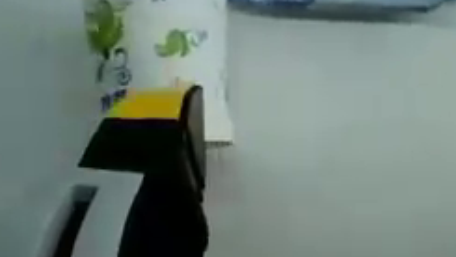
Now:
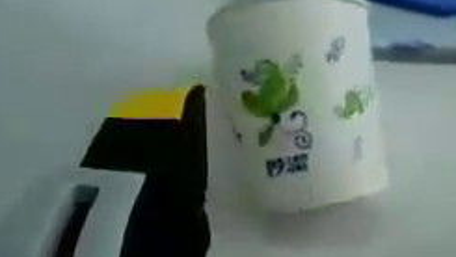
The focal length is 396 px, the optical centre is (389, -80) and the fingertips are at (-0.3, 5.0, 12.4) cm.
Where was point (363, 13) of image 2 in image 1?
out of view
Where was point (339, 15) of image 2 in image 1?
out of view
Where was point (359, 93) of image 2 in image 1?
[185, 33]
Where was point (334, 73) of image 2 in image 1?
[159, 12]
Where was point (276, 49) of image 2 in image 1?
out of view
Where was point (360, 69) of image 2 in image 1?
[197, 12]
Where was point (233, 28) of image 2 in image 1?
out of view
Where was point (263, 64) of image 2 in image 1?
[101, 3]
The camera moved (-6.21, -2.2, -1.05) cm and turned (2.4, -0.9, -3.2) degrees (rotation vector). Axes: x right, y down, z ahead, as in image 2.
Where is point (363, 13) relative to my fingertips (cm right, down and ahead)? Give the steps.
Same point in image 1: out of view, so can't triangulate
Depth ≈ 16.3 cm
Right of the camera = (x - centre x) * depth / focal length = (363 - 389) * 16.3 / 396 = -1.1 cm
Down from the camera = (y - centre y) * depth / focal length = (13 - (-80)) * 16.3 / 396 = 3.8 cm
Offset = (right, down, depth) - fingertips = (-1.1, 3.8, 16.3) - (-0.3, 5.0, 12.4) = (-0.8, -1.2, 3.9) cm
If I closed now, would that point be between the fingertips? no
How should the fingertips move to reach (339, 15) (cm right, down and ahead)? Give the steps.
Same point in image 1: out of view, so can't triangulate
Depth ≈ 15.0 cm
Right of the camera = (x - centre x) * depth / focal length = (339 - 389) * 15.0 / 396 = -1.9 cm
Down from the camera = (y - centre y) * depth / focal length = (15 - (-80)) * 15.0 / 396 = 3.6 cm
Offset = (right, down, depth) - fingertips = (-1.9, 3.6, 15.0) - (-0.3, 5.0, 12.4) = (-1.6, -1.4, 2.6) cm
If I closed now, would that point be between the fingertips? no
